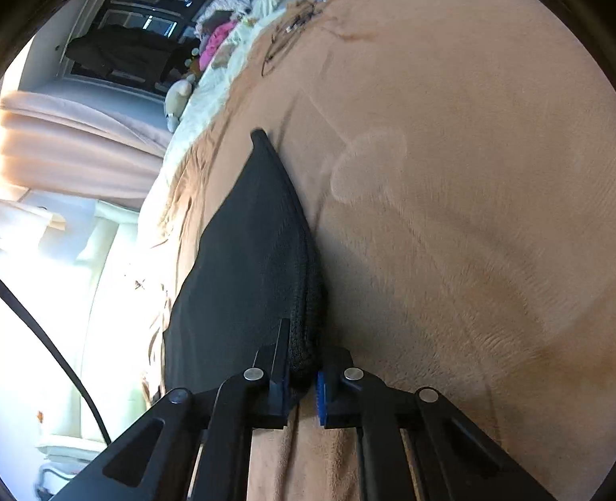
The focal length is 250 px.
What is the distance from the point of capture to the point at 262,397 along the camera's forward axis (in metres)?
0.073

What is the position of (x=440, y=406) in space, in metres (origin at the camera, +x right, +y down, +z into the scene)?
(0.043, 0.049, 0.061)

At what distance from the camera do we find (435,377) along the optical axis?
105mm

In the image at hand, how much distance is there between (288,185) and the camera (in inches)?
9.43

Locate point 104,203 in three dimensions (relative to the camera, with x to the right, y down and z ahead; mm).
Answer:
(-1480, -370, 1372)

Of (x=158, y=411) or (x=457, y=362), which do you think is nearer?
(x=158, y=411)

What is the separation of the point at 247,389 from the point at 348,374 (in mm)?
36

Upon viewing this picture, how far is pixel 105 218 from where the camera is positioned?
144.0cm

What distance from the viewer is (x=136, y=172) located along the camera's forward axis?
1.317m

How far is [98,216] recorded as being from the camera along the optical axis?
1.394 meters

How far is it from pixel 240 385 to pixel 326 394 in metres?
0.029

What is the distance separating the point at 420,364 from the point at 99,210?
2075mm

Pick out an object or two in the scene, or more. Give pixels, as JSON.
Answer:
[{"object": "blanket", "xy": [465, 233]}]

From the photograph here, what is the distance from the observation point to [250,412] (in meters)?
0.065

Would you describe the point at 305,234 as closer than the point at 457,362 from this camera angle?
No

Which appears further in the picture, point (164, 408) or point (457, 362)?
point (457, 362)

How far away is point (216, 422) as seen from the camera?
2.15 inches
